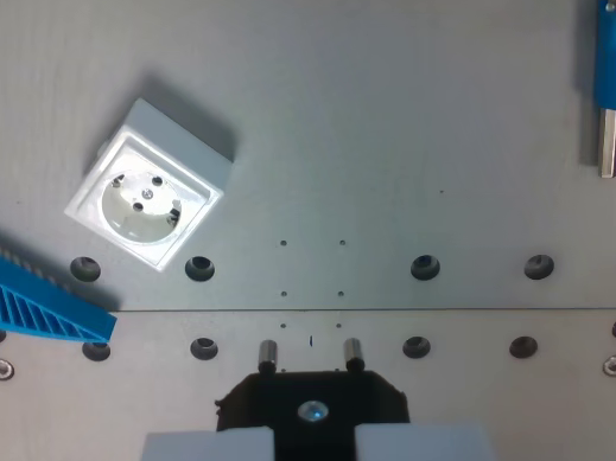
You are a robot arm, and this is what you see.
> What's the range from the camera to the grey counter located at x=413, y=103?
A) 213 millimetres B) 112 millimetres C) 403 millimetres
C)
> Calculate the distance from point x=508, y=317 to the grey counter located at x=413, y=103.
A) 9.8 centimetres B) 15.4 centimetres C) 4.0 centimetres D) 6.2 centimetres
B)
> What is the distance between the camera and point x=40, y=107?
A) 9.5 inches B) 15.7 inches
B)
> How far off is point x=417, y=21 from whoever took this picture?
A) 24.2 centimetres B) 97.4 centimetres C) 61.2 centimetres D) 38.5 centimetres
D)
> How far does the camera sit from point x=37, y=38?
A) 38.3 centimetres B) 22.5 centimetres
A)
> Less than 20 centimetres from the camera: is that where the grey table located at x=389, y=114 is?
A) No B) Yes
A)
